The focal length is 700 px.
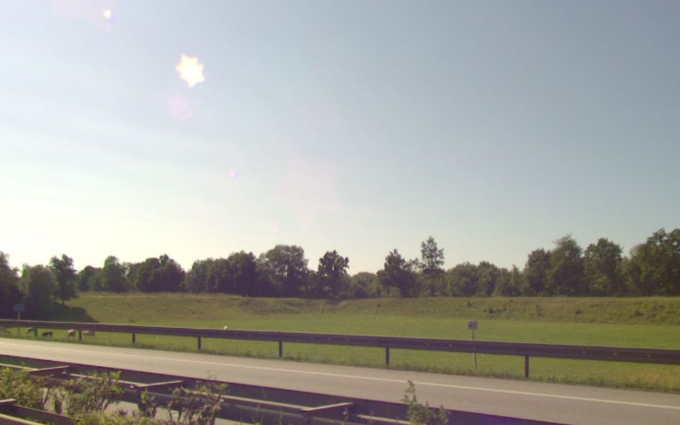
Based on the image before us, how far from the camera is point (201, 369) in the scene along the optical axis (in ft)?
55.1

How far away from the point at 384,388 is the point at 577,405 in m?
3.63

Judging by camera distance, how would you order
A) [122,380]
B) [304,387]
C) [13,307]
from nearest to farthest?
[304,387] → [122,380] → [13,307]

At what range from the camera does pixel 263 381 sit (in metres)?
13.8

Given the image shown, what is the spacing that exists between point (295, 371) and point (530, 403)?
7.45 m

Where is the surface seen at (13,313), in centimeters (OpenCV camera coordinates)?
(-1638, 493, 3401)

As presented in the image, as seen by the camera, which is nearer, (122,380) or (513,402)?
(513,402)

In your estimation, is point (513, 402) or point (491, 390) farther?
point (491, 390)

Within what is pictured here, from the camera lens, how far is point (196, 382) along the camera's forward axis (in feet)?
43.6

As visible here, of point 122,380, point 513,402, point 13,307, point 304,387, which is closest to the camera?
point 513,402

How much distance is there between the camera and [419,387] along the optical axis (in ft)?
43.4

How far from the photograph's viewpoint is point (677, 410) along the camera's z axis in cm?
1045

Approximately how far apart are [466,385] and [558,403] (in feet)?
8.84

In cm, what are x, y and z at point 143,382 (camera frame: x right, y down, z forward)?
(-381, 320, 1315)

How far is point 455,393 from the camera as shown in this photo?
12.1 meters

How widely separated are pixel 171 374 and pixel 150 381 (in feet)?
6.18

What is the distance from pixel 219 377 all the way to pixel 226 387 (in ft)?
6.21

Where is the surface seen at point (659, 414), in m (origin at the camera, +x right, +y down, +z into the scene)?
(4.55, 2.81, 9.83)

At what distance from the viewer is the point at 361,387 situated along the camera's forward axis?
513 inches

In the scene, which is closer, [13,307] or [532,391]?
[532,391]

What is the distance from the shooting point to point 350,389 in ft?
40.9

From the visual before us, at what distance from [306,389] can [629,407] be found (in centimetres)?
540

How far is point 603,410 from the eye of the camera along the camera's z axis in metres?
10.3
